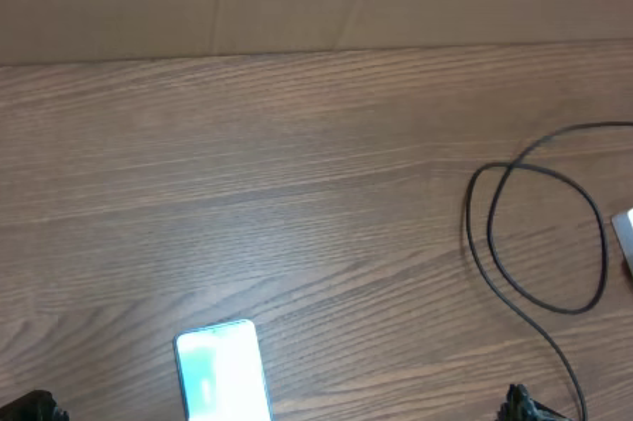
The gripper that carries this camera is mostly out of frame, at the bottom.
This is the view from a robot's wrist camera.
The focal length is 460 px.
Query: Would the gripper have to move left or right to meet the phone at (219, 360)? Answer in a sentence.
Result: Relative to my fingers, the phone at (219, 360) is on my left.
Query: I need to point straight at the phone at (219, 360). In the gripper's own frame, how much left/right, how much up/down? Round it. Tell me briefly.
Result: Move the gripper 2 inches left and 8 inches down.
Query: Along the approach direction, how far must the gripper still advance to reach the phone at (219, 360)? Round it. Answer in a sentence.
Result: The forward offset of the phone at (219, 360) from the gripper's fingertips along the gripper's pointing direction is 11 inches.
